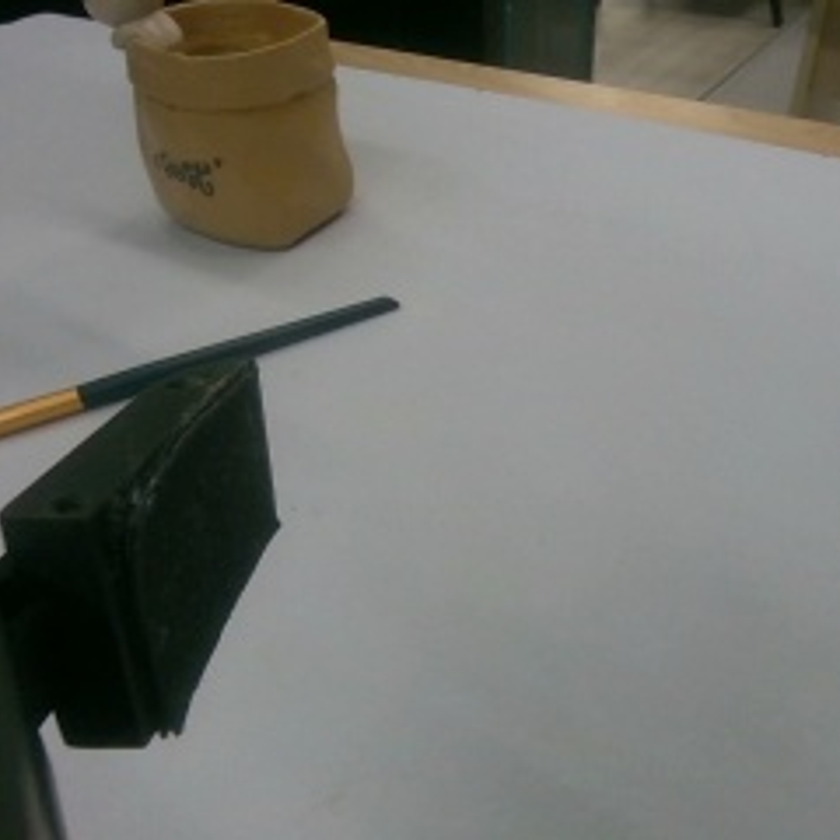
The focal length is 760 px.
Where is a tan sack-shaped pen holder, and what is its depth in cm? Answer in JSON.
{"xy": [232, 89], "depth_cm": 26.9}
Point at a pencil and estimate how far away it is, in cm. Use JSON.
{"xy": [110, 390], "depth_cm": 24.1}
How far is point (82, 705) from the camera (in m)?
0.073
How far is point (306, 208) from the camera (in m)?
0.311
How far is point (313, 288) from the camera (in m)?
0.292
